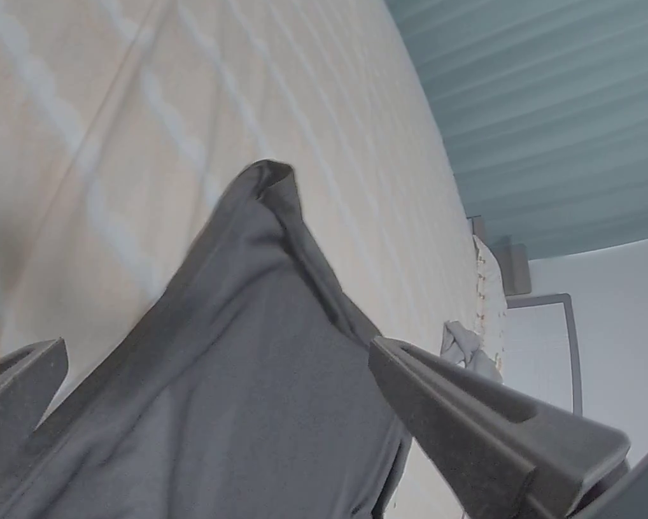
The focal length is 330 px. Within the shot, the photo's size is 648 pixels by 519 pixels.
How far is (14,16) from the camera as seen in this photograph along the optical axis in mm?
85

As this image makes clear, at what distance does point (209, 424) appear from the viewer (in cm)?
19.0

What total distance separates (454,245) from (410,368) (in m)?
1.050

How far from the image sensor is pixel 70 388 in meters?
0.122

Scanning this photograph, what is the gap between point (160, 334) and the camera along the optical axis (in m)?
0.157

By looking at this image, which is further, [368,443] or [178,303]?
[368,443]

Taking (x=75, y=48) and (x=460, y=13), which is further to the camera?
(x=460, y=13)

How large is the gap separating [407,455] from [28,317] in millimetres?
521

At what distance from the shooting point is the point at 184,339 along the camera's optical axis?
171 millimetres

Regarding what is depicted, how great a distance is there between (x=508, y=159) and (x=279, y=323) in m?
1.663

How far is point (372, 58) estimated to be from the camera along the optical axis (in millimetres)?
595

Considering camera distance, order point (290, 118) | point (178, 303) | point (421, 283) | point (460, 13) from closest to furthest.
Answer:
point (178, 303)
point (290, 118)
point (421, 283)
point (460, 13)

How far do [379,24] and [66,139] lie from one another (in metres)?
0.880

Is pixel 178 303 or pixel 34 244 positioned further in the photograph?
pixel 178 303

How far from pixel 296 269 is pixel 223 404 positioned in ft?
0.395

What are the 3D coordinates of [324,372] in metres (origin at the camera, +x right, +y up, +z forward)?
(0.004, -0.106, 0.317)

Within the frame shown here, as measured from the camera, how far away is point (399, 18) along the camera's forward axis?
1.191 metres

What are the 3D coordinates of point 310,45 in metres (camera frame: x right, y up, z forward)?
(-0.003, 0.260, 0.358)

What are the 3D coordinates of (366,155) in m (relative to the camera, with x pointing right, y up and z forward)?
(0.064, 0.143, 0.460)

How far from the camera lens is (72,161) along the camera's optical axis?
12.3 centimetres

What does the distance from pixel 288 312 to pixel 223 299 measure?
0.080 m

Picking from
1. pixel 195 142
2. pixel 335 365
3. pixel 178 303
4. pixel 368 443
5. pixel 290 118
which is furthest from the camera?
pixel 368 443

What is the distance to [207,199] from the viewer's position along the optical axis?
0.201 m
